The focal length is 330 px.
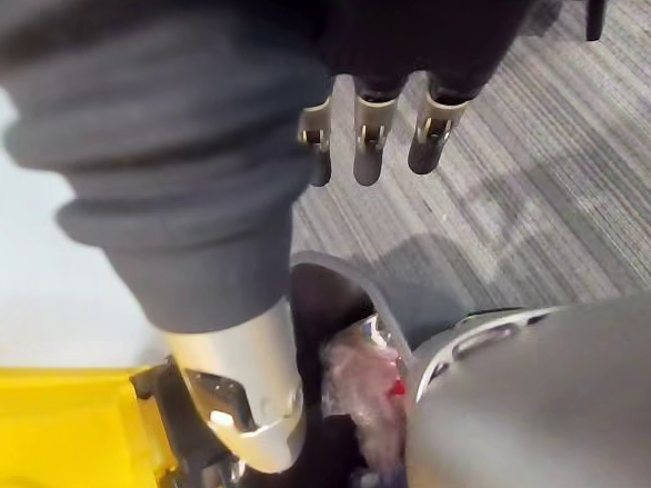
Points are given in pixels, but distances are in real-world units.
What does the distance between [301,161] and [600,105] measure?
64.3 cm

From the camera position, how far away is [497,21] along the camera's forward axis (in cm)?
5.5

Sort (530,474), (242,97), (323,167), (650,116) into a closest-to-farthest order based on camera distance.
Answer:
1. (242,97)
2. (530,474)
3. (323,167)
4. (650,116)

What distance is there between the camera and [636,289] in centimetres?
45.5

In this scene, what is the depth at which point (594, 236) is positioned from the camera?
488 millimetres

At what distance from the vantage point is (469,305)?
0.551 meters

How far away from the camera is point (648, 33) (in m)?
0.499

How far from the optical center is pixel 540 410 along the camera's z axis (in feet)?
0.427

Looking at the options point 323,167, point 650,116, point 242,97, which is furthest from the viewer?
point 650,116

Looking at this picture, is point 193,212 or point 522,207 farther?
point 522,207

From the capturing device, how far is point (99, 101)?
0.041 metres

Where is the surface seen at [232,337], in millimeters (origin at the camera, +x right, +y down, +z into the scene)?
(-17, 17, 60)

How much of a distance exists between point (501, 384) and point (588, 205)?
471mm

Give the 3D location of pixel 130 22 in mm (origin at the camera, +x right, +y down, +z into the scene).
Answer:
(-20, -23, 36)

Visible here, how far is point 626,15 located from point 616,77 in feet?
0.328

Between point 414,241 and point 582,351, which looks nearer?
point 582,351

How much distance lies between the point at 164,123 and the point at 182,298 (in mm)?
29

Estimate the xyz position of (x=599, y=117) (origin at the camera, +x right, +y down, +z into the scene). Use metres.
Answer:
(0.405, -0.187, 0.513)

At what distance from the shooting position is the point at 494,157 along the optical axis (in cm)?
57.3

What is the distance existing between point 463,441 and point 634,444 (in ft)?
0.199

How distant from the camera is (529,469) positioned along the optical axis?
11.2cm

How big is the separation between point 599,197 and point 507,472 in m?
0.522
